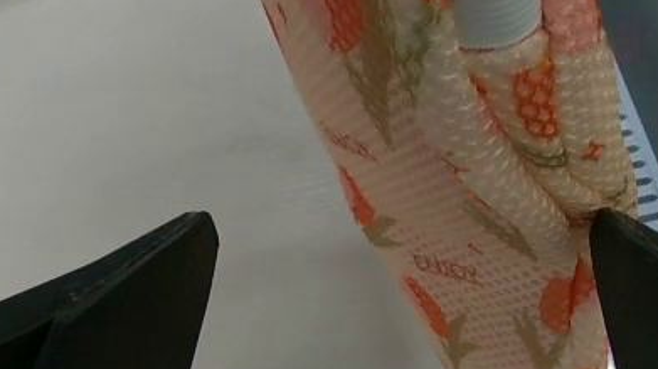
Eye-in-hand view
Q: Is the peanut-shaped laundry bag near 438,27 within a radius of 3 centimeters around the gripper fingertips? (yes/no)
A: no
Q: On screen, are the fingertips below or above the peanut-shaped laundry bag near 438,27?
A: below
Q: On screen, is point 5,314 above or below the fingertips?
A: below
